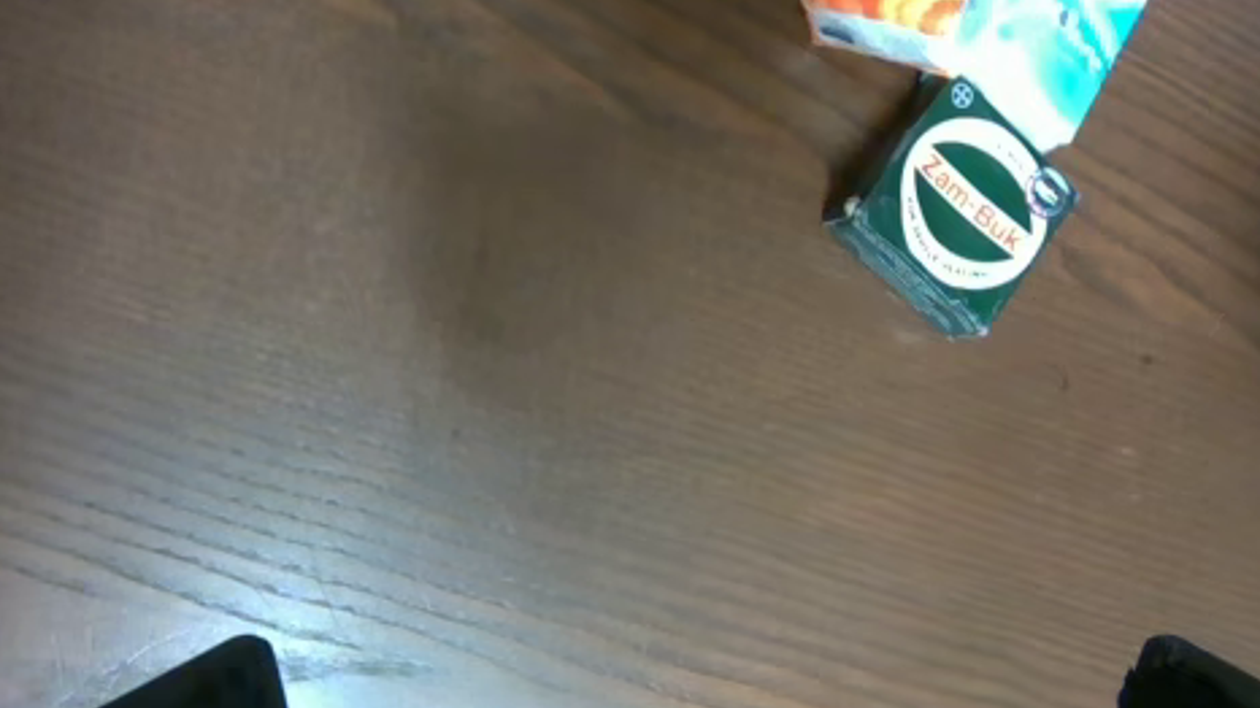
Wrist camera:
**Question:** Would you mind estimating how wide the dark green box near x=950, y=222 is? (in inches) Answer in JSON.
**Answer:** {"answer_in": 2.4}

**Question:** Tell me the distance from the camera to the dark green box near x=950, y=222. (in inches) Answer in JSON.
**Answer:** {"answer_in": 11.2}

